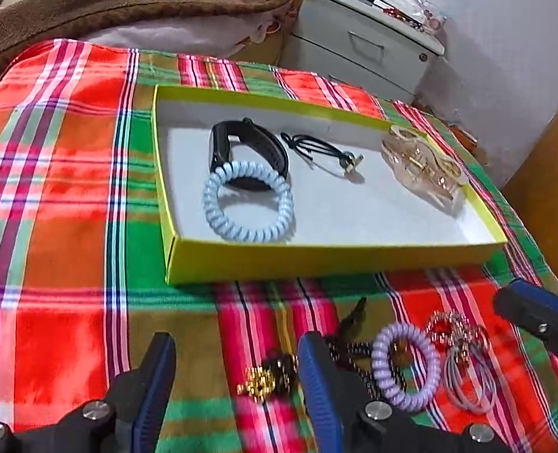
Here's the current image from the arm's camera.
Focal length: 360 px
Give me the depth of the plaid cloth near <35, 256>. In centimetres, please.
14.6 centimetres

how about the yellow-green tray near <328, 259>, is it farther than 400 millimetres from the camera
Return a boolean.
false

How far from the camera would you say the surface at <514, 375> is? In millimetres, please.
215 millimetres

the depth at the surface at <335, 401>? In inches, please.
3.2 inches

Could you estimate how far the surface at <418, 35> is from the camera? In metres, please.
0.802 metres

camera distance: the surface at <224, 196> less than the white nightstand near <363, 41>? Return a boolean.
true

